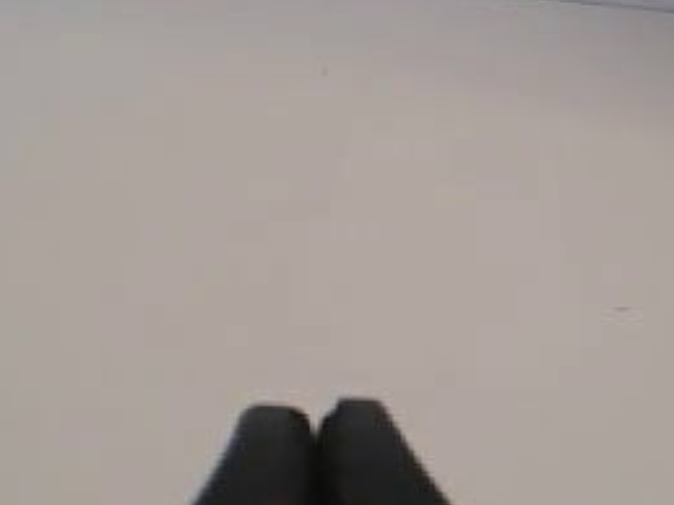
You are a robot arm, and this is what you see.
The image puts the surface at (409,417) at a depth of 375 millimeters.
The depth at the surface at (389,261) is 441 millimeters.
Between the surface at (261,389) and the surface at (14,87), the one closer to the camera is the surface at (261,389).
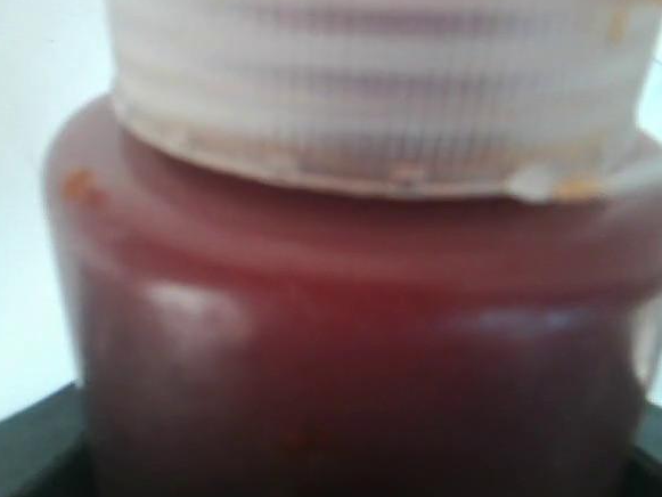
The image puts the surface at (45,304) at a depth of 358 millimeters.
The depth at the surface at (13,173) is 323 millimeters.
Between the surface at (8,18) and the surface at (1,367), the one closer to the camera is the surface at (8,18).
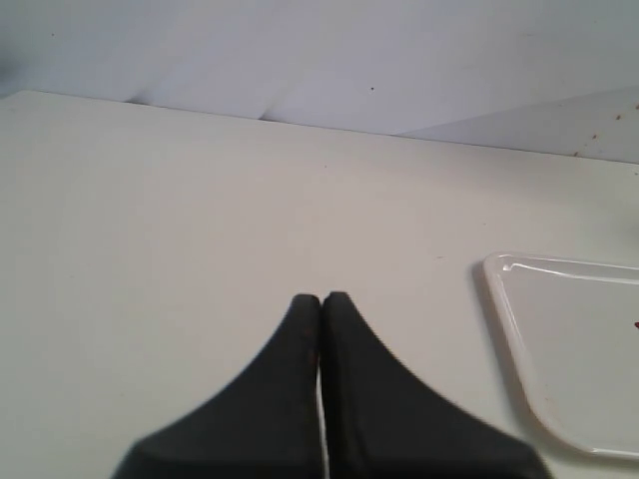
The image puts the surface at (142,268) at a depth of 382 millimeters.
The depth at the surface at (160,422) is 274 millimeters.
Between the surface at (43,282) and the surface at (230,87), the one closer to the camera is the surface at (43,282).
